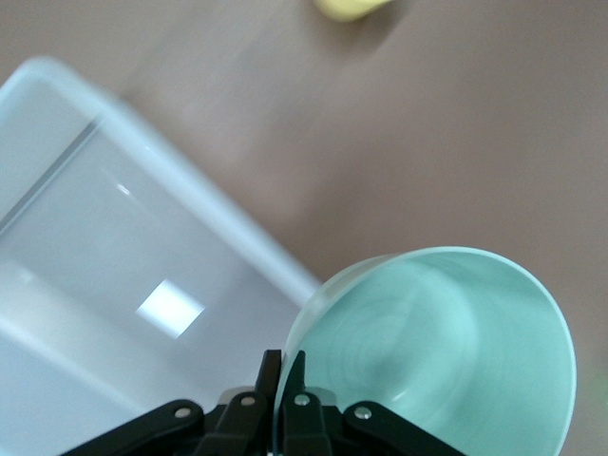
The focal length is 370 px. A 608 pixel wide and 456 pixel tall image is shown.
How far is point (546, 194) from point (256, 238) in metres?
0.290

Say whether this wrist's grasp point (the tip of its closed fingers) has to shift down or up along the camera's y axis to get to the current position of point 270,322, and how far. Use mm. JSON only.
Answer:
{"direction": "down", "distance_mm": 25}

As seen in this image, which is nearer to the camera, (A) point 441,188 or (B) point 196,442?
(B) point 196,442

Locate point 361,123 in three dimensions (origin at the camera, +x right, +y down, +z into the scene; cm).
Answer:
(4.8, -9.5, 32.2)

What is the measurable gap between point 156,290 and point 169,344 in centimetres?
5.6

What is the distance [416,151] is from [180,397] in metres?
0.328

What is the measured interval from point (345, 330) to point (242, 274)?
166 millimetres

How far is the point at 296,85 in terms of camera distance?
0.306 metres

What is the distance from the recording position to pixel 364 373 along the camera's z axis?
201 mm

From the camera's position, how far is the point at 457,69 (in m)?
0.321

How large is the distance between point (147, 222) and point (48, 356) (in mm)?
157

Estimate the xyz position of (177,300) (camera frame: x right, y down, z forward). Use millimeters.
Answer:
(-119, 63, 337)

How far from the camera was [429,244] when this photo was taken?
1.186ft

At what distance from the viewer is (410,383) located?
205 millimetres

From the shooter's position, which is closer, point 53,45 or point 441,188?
point 53,45

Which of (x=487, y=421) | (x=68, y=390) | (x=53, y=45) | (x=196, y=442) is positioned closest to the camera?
(x=196, y=442)

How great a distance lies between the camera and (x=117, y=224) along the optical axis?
1.026ft

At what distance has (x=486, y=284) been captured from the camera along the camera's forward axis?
0.167m

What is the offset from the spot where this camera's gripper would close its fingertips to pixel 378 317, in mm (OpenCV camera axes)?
(48, -17, 32)

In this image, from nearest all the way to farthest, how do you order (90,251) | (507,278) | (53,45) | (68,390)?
(507,278), (53,45), (90,251), (68,390)

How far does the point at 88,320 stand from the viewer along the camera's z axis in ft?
1.082

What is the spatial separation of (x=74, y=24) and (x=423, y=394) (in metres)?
0.350

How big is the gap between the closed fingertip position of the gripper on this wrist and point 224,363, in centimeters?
21.8

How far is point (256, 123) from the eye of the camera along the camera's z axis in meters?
0.309

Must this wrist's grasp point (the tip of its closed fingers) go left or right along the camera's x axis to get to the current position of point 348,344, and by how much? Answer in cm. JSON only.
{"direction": "right", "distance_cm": 3.2}

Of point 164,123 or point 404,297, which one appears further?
point 164,123

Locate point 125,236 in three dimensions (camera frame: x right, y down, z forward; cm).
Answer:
(-15.6, 0.3, 31.6)
